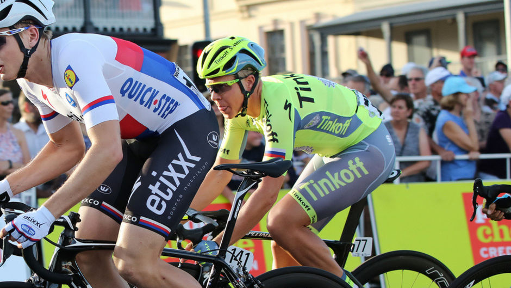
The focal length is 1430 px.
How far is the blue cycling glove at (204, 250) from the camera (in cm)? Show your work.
Edge pixels: (206, 240), (206, 266)
True size ≈ 13.0 cm
Apparent size = 266 - 240 = 26 px
Depth = focal length * true size / apparent size = 1430 * 13.0 / 26 = 715.0 cm
